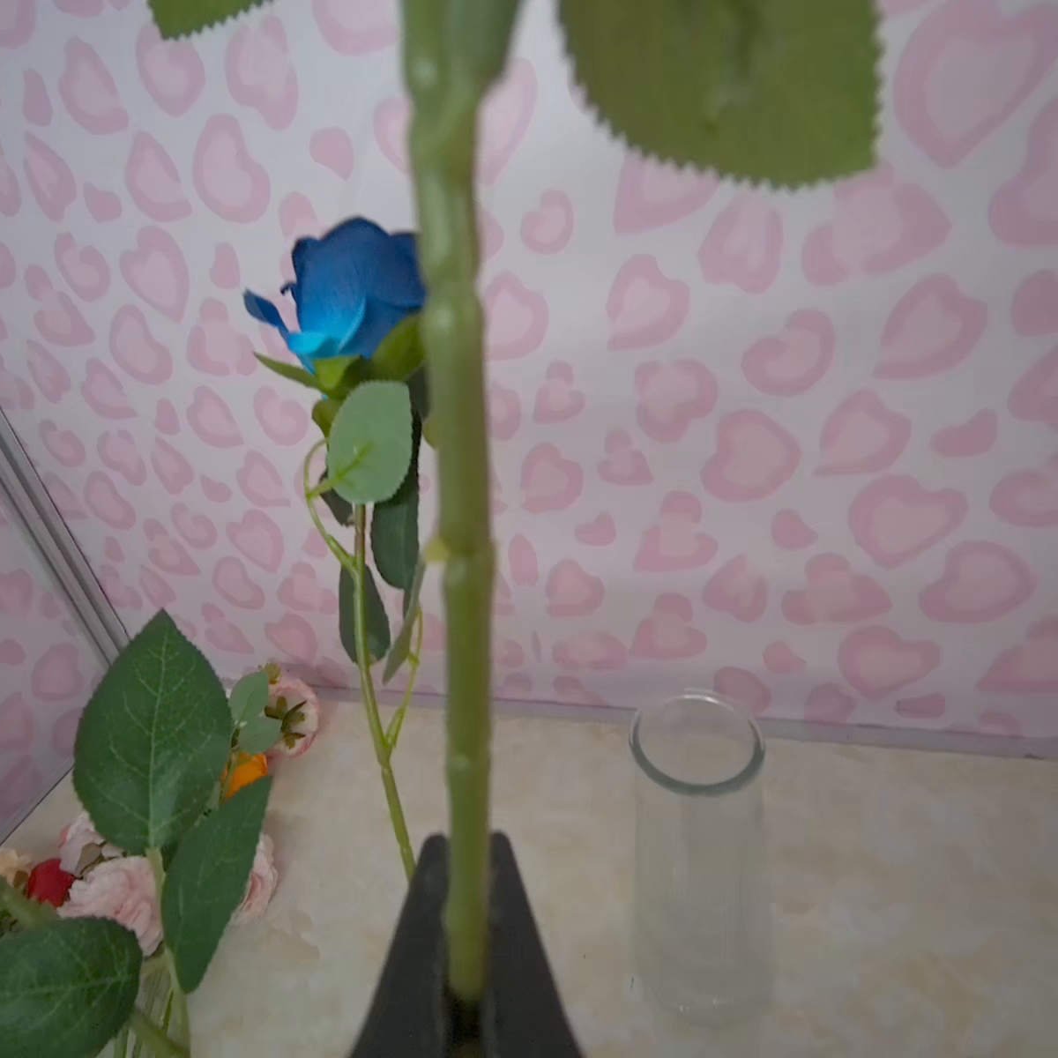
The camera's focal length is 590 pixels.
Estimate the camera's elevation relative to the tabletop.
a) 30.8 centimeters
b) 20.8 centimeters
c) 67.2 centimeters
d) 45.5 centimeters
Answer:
d
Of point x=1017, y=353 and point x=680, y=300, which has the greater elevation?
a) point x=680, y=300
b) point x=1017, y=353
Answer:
a
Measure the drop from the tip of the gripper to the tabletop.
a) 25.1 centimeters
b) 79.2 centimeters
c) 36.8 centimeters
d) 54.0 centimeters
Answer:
c
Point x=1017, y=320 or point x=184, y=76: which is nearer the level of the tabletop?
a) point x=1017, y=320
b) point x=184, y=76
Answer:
a
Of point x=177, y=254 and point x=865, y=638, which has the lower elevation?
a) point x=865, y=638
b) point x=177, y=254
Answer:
a
